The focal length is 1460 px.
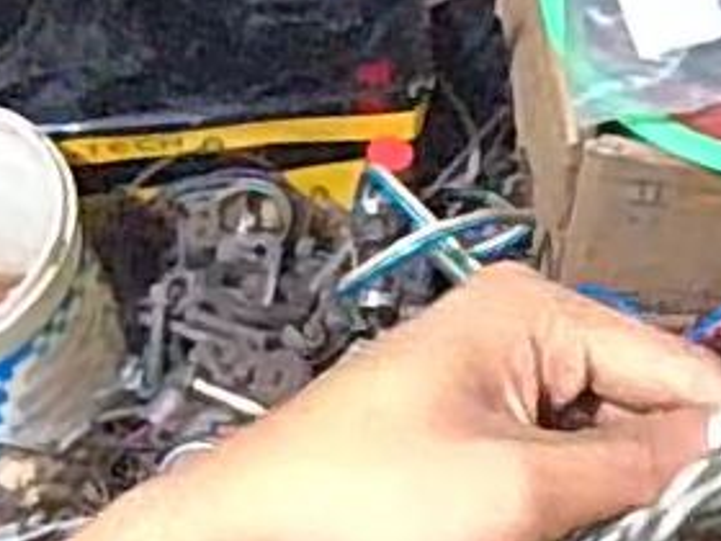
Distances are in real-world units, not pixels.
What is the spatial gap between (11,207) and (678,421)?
71.3 centimetres

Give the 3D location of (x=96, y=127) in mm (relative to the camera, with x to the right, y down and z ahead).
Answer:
(-155, -83, 855)

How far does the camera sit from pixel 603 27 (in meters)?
0.81

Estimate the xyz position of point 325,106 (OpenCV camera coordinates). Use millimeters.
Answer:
(-21, -99, 893)

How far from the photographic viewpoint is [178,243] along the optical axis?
0.93 metres

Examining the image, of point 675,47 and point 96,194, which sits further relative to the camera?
point 96,194

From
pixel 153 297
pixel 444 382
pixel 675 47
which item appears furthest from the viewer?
pixel 153 297

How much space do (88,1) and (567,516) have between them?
54.0 cm

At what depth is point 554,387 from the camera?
0.33m

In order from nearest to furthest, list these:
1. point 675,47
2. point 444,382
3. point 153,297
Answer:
point 444,382
point 675,47
point 153,297

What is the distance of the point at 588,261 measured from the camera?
0.89m

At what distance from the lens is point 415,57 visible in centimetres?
88.6

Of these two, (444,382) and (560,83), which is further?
(560,83)

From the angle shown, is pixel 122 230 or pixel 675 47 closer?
pixel 675 47

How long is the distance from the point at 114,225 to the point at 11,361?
14.7cm

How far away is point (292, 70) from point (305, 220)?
0.396ft

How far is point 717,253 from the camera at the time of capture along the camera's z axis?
0.88 metres

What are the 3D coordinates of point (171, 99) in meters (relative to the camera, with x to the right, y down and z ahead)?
(-0.109, -0.099, 0.845)

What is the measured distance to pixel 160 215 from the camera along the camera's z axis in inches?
36.01

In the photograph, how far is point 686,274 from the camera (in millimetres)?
887

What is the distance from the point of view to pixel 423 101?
90.6 centimetres

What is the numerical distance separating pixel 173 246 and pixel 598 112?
11.26 inches

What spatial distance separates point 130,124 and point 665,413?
58.2cm
